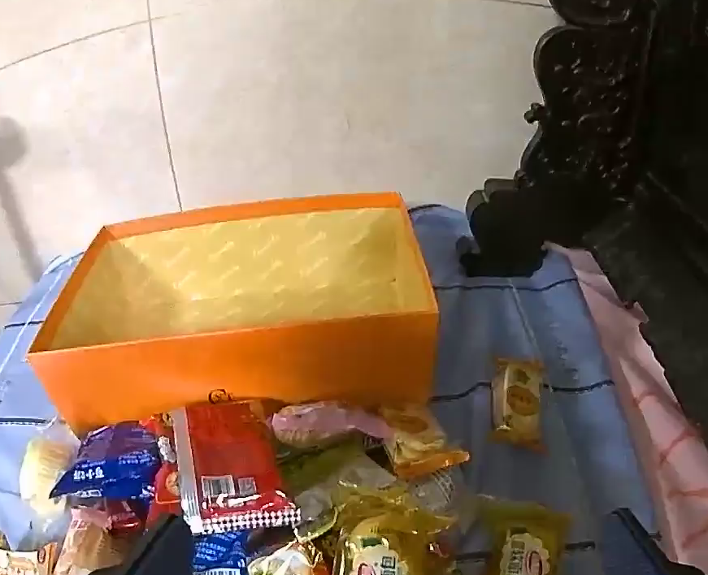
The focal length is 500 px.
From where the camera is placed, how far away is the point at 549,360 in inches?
18.25

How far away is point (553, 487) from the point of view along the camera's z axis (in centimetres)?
34.3

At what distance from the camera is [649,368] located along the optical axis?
1.459 feet

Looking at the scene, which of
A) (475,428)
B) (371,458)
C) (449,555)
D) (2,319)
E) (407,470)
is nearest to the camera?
(449,555)

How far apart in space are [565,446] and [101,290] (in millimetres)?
476

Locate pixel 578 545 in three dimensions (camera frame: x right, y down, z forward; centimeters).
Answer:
(16.2, 18.3, 30.0)

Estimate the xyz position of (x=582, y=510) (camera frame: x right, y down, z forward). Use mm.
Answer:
(173, 165, 323)

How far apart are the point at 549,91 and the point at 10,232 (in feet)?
2.56

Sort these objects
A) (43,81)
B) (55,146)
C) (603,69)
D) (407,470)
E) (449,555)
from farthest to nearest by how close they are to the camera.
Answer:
1. (55,146)
2. (43,81)
3. (603,69)
4. (407,470)
5. (449,555)

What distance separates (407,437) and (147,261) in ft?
1.23

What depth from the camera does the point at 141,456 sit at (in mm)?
322

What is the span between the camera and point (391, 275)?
57.0 centimetres

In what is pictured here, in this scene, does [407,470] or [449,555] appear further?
[407,470]

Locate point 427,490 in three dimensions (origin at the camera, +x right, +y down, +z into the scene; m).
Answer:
(0.046, 0.129, 0.296)

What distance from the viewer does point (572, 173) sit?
516 millimetres

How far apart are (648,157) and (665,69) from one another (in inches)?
4.31

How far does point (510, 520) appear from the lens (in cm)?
29.2

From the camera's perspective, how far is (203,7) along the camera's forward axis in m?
0.50

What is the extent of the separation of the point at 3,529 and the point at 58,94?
1.725 ft

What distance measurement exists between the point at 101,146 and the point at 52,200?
127 mm

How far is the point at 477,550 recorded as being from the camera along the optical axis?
30.3 centimetres

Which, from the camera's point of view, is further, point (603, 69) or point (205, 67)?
point (205, 67)
